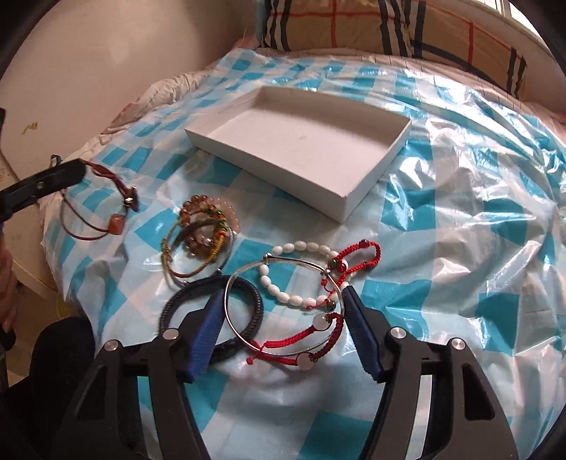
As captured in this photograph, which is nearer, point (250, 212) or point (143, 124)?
point (250, 212)

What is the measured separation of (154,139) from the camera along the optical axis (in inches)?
13.48

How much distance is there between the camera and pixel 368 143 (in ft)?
0.80

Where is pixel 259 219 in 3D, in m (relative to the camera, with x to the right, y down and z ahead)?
(-0.024, -0.017, 0.207)

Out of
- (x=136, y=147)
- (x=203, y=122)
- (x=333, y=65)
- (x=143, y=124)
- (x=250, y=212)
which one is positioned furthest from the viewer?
(x=333, y=65)

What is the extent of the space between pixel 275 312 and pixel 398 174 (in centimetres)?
19.1

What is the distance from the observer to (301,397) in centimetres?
9.8

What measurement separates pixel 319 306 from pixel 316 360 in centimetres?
4.5

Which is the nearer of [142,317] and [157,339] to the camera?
[157,339]

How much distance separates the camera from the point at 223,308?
0.343ft

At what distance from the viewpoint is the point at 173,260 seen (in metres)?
0.18

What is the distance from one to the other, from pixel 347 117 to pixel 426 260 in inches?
9.06

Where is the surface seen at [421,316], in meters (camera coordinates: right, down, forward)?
(0.093, 0.054, 0.119)

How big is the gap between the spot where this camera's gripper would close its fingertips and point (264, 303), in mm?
31

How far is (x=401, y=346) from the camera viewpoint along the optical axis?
0.207ft

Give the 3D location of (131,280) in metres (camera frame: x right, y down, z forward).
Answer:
(-0.129, 0.037, 0.148)

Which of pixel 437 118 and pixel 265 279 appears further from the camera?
pixel 437 118

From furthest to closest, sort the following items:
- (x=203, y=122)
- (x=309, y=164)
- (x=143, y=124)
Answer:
(x=143, y=124), (x=203, y=122), (x=309, y=164)

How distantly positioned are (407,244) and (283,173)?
0.13 metres

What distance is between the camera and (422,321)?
115mm

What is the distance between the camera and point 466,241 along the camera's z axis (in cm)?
13.2

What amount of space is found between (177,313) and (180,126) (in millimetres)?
364

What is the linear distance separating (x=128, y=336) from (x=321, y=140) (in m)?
0.29

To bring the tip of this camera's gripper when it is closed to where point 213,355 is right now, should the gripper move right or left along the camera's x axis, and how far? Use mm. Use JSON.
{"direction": "left", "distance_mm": 44}

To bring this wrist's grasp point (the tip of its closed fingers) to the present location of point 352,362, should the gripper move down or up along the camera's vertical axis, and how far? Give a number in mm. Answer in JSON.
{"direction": "down", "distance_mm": 35}

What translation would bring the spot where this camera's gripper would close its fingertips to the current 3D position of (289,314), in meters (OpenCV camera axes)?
(0.002, 0.016, 0.013)

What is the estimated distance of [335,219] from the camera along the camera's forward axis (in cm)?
19.1
